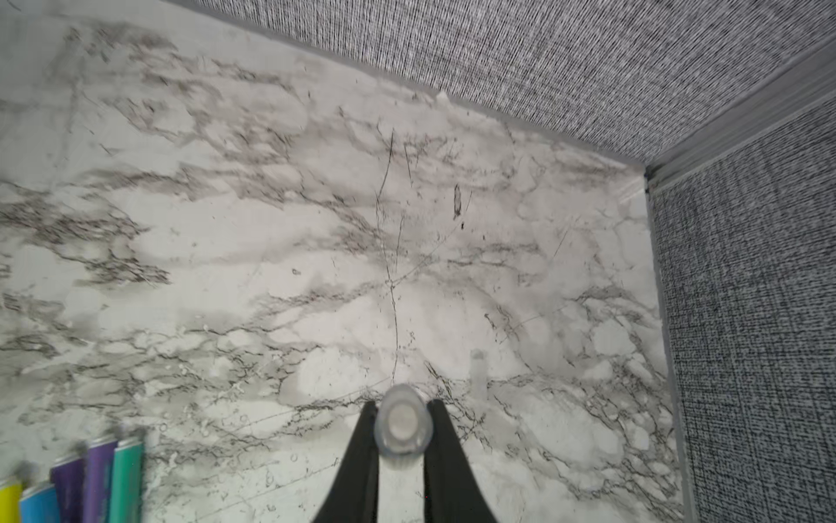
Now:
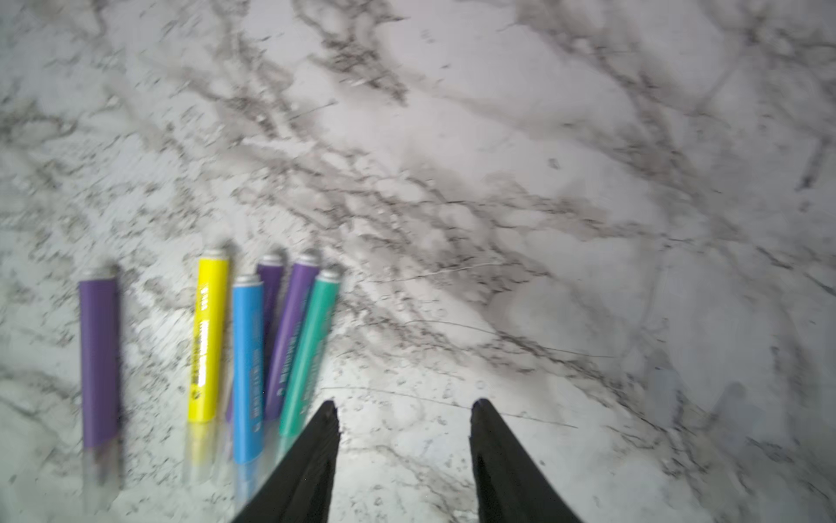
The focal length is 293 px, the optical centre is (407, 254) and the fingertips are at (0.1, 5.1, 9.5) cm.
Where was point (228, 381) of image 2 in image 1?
out of view
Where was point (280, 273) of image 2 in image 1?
[80, 465]
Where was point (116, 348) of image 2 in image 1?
out of view
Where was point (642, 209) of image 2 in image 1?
[366, 272]
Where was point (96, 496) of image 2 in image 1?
out of view
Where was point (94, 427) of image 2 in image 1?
out of view
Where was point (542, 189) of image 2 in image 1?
[293, 291]
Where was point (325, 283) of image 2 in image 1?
[124, 451]
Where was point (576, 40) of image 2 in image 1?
[284, 193]
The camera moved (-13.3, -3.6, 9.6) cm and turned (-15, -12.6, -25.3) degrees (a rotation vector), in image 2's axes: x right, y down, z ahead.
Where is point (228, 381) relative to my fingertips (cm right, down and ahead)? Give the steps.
Same point in image 1: out of view, so can't triangulate
Depth: about 19.0 cm
Right of the camera: about -11.6 cm
Down from the camera: about 7.8 cm
Offset = (right, down, depth) - fingertips = (-11.6, 7.8, 19.0) - (0.1, 5.1, 9.5) = (-11.7, 2.7, 9.5) cm
Between the fingers? no
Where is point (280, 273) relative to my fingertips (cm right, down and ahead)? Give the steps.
Same point in image 1: (80, 465)
Lens distortion: small
Corrected for the turn = (80, 465) rotated by (15, 12.6, 25.3) degrees = (186, 238)
Parallax in x = 186 - 280 = -94 px
Pixels from centre = 186 - 407 = -221 px
Depth = (focal length * move right - pixels from centre * move ahead) / parallax = (293 * (-13.3) - (-221) * 9.6) / (-94) = (-3896.9 - (-2121.6)) / (-94) = -1775.3 / (-94) = 18.9 cm
Right of the camera = (x - centre x) * depth / focal length = (280 - 407) * 18.9 / 293 = -8.2 cm
Down from the camera = (y - centre y) * depth / focal length = (273 - 254) * 18.9 / 293 = 1.2 cm
Offset = (right, down, depth) - fingertips = (-8.2, 1.2, 18.9) - (0.1, 5.1, 9.5) = (-8.3, -3.9, 9.4) cm
Between the fingers? no
